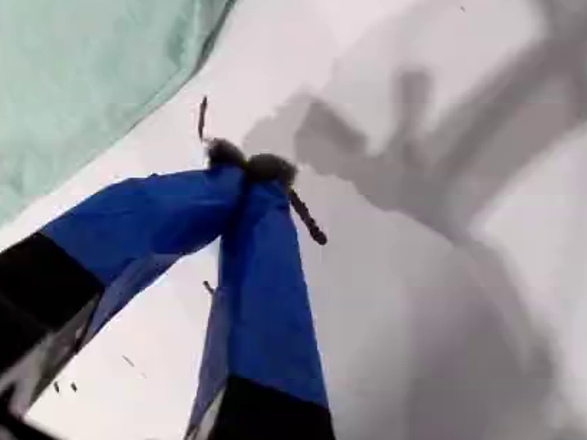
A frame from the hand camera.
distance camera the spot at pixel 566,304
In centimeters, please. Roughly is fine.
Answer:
The camera is 14 centimeters from the spot at pixel 566,304.
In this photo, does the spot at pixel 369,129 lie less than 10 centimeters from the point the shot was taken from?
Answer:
no
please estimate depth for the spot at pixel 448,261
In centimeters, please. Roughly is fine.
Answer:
I'd estimate 15 centimeters.
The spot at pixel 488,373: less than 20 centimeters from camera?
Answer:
yes
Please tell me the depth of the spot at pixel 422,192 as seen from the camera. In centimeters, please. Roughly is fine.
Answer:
It's 15 centimeters away.
